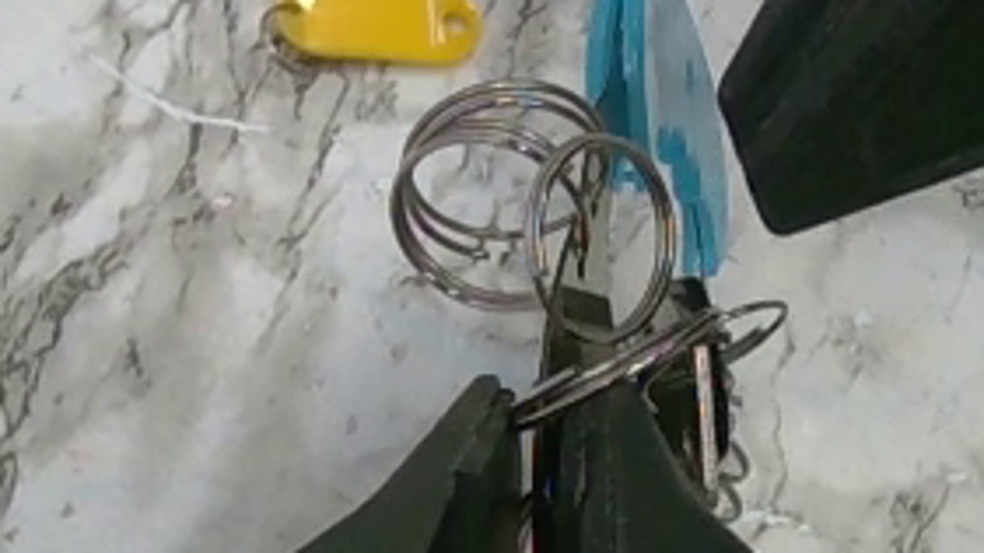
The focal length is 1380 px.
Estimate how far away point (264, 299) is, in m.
0.294
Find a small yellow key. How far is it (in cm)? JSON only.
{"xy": [334, 12], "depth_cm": 31.4}
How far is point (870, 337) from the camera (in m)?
0.341
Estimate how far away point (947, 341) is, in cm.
34.9
